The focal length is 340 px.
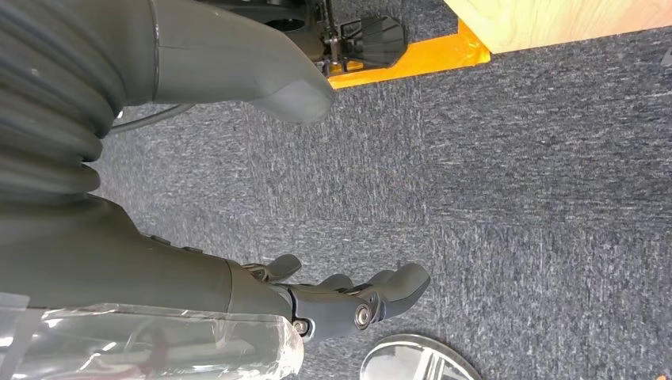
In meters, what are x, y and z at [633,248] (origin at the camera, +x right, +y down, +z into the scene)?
(0.509, 0.093, 0.575)

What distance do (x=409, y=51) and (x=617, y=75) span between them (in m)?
0.35

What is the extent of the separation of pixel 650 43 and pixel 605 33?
65mm

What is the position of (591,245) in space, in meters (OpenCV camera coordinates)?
(0.459, 0.090, 0.604)

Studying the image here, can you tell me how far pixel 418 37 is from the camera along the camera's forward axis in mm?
669

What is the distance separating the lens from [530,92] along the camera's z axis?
59.4 cm

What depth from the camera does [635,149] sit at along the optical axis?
54.2cm

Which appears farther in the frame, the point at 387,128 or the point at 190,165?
the point at 190,165

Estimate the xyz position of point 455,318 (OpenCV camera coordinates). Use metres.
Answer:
(0.272, 0.281, 0.768)

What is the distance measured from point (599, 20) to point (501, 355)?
0.65 metres

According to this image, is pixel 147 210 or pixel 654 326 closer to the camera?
pixel 654 326

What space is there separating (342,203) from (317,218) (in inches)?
3.61

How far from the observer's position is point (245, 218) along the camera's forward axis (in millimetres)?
1025

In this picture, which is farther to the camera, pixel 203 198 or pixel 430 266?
pixel 203 198

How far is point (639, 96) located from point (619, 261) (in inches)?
10.98

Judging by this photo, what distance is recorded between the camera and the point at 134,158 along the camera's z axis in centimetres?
124.3

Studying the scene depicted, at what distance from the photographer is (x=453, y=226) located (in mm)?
720

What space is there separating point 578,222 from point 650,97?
221 millimetres

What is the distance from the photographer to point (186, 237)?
3.921ft

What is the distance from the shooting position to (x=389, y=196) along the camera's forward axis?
77.6 cm

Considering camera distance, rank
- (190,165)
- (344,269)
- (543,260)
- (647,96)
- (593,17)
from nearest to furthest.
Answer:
(593,17) → (647,96) → (543,260) → (344,269) → (190,165)

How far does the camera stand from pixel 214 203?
1078mm

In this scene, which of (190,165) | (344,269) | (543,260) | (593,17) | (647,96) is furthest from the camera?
(190,165)
